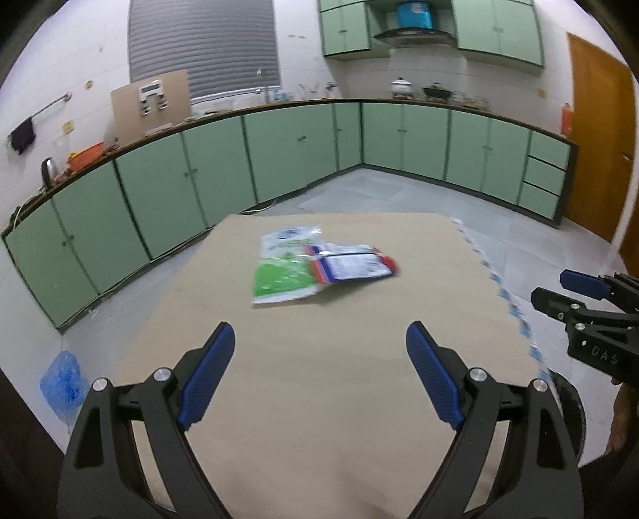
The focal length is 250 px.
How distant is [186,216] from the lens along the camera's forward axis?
4.561 ft

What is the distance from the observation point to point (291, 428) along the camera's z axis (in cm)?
19.7

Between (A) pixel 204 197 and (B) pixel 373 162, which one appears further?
(B) pixel 373 162

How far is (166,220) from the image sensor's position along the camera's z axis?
129.1cm

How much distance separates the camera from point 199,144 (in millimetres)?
1255

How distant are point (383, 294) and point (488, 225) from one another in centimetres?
160.9

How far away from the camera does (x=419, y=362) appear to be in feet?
0.307

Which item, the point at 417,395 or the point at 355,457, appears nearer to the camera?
the point at 355,457

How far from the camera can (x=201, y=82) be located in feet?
4.685

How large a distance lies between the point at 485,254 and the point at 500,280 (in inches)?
43.42

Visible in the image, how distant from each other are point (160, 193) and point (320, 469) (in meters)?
1.525

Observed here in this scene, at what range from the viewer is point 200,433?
0.187 metres

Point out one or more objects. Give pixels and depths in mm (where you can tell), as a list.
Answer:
- green-and-white packet (282, 276): 367 mm
- tan-covered table (320, 399): 222 mm
- black bin (569, 403)

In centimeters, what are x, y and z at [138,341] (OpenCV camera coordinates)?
(-27.9, 12.2, 28.4)

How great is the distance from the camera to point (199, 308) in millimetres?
339

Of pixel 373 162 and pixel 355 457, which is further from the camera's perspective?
pixel 373 162

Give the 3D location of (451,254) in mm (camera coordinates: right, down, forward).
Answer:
(230, -14, 391)

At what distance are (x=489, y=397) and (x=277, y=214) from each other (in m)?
1.786
